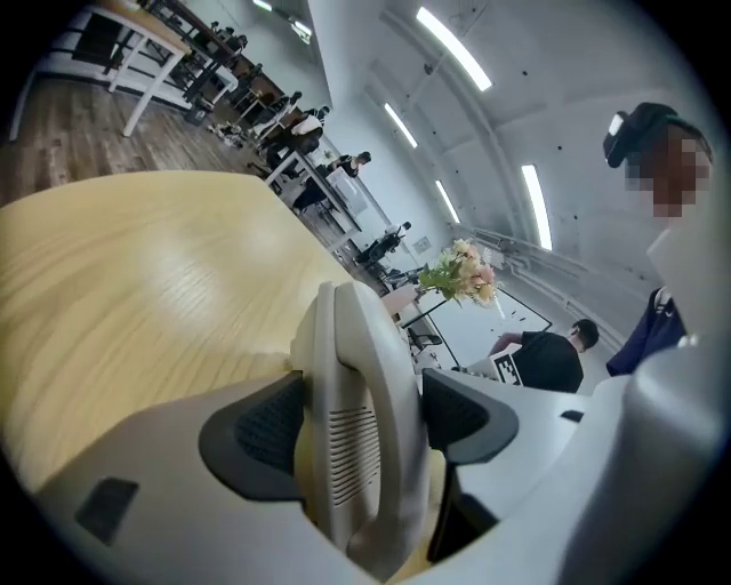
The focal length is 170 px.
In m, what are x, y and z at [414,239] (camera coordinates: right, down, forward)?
(1.777, -1.804, 5.942)

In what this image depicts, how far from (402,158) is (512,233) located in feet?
12.785

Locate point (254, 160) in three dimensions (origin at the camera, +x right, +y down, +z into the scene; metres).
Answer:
(-1.977, -2.316, 2.353)

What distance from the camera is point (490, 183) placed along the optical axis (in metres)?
2.961

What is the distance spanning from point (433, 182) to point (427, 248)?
2310 mm

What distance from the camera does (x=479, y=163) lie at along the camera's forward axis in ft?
9.321

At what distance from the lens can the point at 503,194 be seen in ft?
8.502

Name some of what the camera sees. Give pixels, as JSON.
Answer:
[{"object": "handset", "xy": [385, 377]}]

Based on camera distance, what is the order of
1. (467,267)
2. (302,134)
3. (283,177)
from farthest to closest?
(283,177) > (302,134) > (467,267)

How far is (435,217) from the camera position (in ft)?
18.116

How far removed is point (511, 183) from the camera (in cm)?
238.1

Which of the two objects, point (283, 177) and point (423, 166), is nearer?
point (283, 177)

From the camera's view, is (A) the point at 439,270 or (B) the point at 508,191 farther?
(B) the point at 508,191

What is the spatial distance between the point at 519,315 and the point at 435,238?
199.23 inches

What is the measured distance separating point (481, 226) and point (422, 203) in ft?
6.813

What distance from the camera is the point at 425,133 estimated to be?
3.433m

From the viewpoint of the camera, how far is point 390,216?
5603 mm

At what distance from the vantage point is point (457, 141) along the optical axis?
9.432ft
